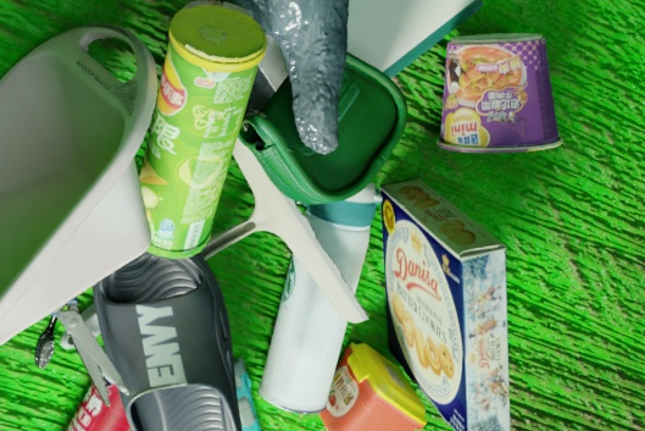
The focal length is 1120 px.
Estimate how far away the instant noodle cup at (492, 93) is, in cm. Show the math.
Edges: (439, 141), (561, 141)
Actual span across the view ≈ 10.9 cm
Apparent span = 561 - 439 = 122 px
Distance = focal length × actual span / apparent span = 1120 × 10.9 / 122 = 100.1 cm
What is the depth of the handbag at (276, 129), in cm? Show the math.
Edges: (269, 178), (396, 85)
Actual span across the view ≈ 13.1 cm
Apparent span = √((396 - 269)² + (178 - 85)²) = 157 px
Distance = focal length × actual span / apparent span = 1120 × 13.1 / 157 = 93.5 cm
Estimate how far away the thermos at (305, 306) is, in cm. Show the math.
Edges: (369, 184), (311, 413)
Actual span across the view ≈ 21.7 cm
Apparent span = √((369 - 311)² + (413 - 184)²) = 236 px
Distance = focal length × actual span / apparent span = 1120 × 21.7 / 236 = 103.0 cm
